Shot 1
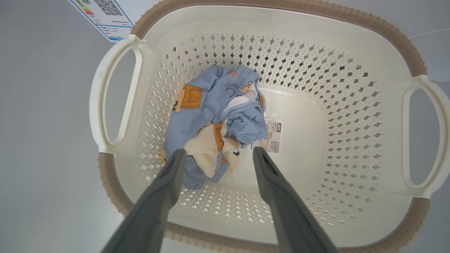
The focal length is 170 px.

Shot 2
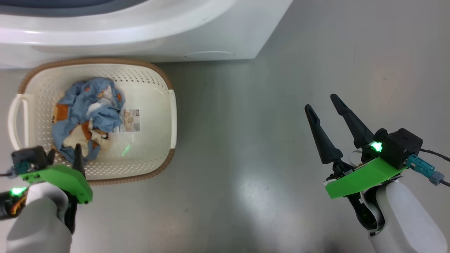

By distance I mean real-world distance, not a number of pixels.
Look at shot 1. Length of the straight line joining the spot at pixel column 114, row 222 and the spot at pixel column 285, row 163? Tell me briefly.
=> About 28.4 centimetres, straight-line.
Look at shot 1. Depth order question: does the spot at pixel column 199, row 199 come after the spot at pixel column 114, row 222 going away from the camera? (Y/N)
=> N
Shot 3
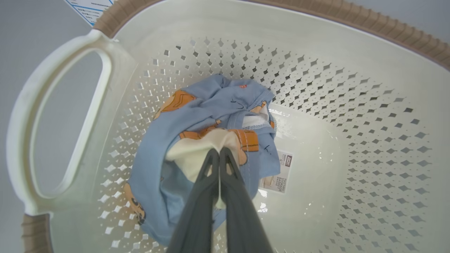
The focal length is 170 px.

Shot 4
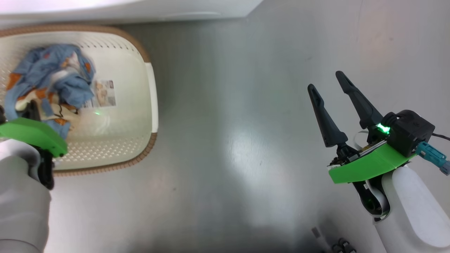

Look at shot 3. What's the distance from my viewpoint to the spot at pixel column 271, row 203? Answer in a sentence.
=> I'd estimate 21.1 centimetres.
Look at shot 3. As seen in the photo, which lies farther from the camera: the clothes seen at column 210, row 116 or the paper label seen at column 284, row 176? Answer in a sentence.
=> I think the paper label.
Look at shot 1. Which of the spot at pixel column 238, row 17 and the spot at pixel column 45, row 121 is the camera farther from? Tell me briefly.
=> the spot at pixel column 45, row 121
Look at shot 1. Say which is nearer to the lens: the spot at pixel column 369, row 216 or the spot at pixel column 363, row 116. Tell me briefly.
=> Going with the spot at pixel column 369, row 216.
